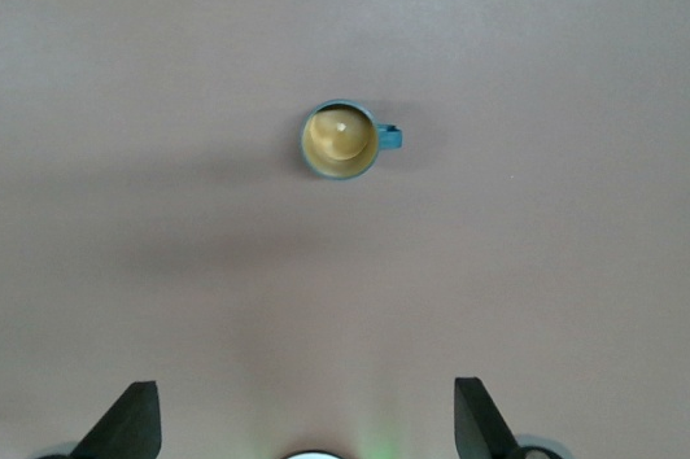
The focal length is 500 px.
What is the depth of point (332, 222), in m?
0.633
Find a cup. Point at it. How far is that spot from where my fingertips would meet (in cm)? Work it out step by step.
Where the fingertips would meet: at (307, 388), depth ≈ 16.4 cm
Cup: at (341, 135), depth ≈ 59.3 cm
Forward = object depth - fingertip depth = 59.3 - 16.4 = 42.9 cm
Right of the fingertips ≈ 1.2 cm
Down from the fingertips ≈ -14.2 cm
Straight-line distance = sqrt(forward^2 + right^2 + down^2) = sqrt(42.9^2 + 1.2^2 + (-14.2)^2) = 45.2 cm
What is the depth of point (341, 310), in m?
0.664
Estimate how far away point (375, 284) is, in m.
0.653
